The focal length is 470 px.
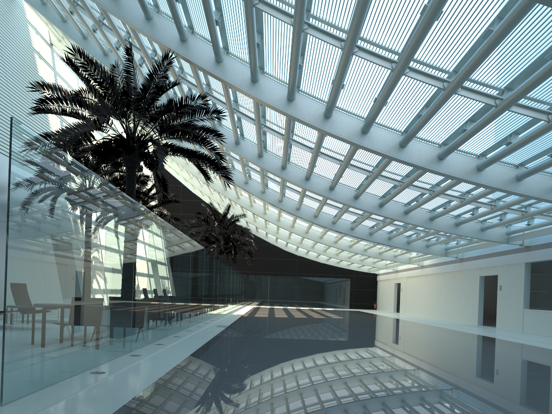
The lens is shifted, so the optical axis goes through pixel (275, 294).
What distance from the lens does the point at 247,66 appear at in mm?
11162

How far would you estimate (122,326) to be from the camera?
772 centimetres

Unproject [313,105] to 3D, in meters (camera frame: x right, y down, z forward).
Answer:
(0.88, -4.46, 11.08)

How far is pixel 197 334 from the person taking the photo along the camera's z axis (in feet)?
40.3

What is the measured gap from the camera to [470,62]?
716 cm

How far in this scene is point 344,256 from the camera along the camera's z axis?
35.4m

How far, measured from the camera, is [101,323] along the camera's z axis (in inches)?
265

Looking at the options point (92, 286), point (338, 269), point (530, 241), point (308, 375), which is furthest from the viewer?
point (338, 269)

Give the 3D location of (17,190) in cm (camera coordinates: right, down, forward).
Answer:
(-243, -98, 442)

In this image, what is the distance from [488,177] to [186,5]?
783 cm

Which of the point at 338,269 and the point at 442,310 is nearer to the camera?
the point at 442,310

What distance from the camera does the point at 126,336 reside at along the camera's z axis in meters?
7.97

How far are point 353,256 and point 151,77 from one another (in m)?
24.1

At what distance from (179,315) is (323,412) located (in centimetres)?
838

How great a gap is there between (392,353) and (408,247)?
1449 centimetres

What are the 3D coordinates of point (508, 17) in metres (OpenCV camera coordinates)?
(2.97, -3.54, 6.01)

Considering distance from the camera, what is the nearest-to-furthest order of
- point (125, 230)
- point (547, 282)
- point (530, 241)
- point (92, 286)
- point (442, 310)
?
1. point (92, 286)
2. point (125, 230)
3. point (530, 241)
4. point (547, 282)
5. point (442, 310)

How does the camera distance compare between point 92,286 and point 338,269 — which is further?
point 338,269

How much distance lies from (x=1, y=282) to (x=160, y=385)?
12.0 metres

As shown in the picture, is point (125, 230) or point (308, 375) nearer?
point (308, 375)

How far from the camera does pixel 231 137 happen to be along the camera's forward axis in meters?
17.1

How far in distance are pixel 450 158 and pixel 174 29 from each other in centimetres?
718

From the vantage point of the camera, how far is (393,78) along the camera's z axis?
327 inches
